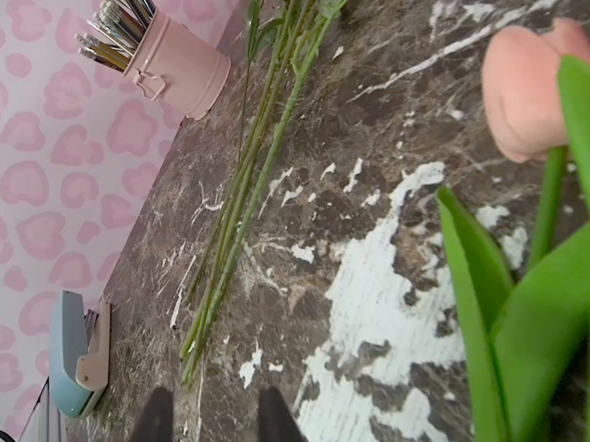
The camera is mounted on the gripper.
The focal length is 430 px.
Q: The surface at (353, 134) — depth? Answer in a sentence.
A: In this image, the depth of the surface at (353, 134) is roughly 10.4 in.
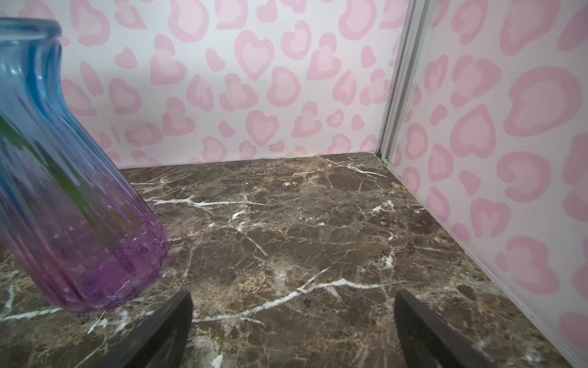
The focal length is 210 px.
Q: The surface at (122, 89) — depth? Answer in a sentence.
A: In this image, the depth of the surface at (122, 89) is roughly 15.5 in.
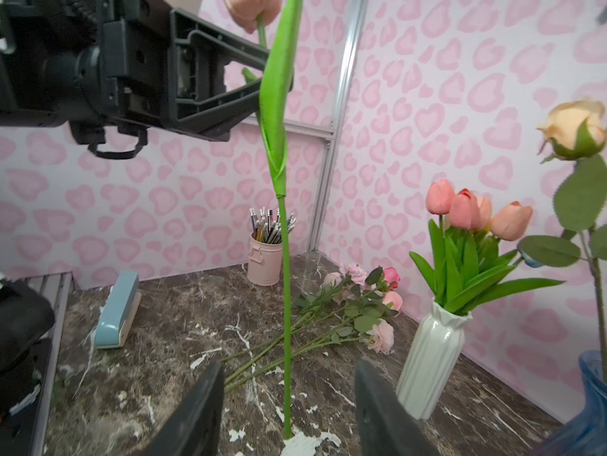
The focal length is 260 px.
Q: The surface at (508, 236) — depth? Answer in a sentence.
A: In this image, the depth of the surface at (508, 236) is roughly 12.7 in.
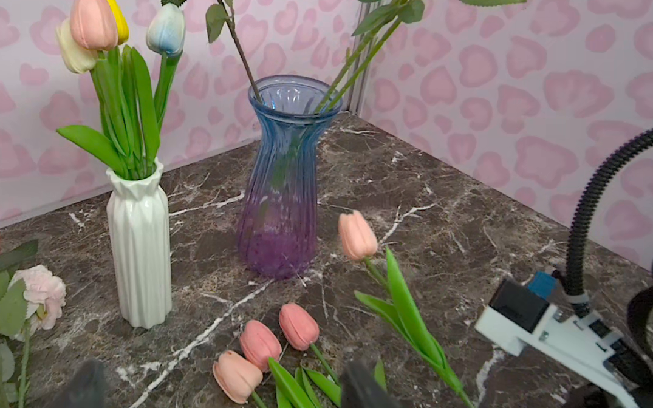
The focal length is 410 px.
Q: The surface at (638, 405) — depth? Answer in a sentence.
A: In this image, the depth of the surface at (638, 405) is roughly 12.8 in.
